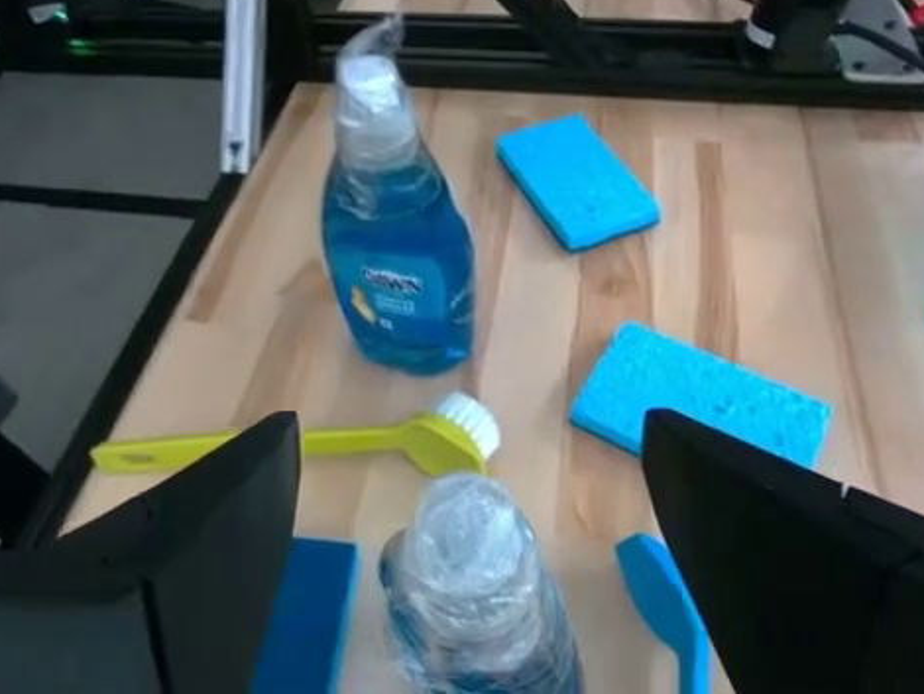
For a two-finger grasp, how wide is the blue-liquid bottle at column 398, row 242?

About 2.3 inches.

